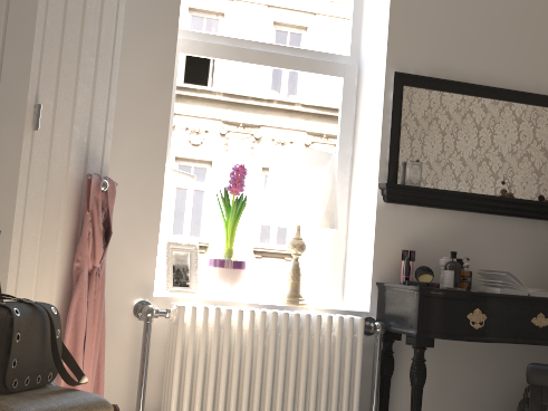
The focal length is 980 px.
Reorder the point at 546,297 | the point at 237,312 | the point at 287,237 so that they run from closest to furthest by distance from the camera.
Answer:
the point at 237,312, the point at 546,297, the point at 287,237

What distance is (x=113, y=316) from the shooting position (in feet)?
12.6

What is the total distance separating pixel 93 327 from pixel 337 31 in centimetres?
191

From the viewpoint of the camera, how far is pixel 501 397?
448 cm

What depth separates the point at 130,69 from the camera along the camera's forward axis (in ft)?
12.7

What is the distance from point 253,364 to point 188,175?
833 mm

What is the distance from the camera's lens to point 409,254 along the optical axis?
4.33 meters

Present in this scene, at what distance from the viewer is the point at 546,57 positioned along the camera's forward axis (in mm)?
4623

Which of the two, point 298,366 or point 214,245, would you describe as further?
point 214,245

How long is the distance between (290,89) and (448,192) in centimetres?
82

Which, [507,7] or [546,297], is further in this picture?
[507,7]

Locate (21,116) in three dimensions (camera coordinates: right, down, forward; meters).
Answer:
(-0.80, -0.28, 3.08)

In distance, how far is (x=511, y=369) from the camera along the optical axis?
4.51m

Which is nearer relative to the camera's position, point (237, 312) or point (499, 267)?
point (237, 312)

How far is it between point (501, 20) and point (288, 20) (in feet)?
3.20

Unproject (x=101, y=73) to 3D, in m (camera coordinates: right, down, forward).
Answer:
(-0.62, -0.47, 3.46)

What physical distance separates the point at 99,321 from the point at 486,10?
2.28 meters

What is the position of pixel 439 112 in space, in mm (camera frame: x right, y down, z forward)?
(727, -415, 4394)

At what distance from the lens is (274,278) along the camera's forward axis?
14.3ft

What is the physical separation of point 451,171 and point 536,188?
0.45 metres

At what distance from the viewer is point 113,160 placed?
3.84 m

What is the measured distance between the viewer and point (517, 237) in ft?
14.9

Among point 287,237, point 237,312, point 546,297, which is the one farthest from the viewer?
point 287,237
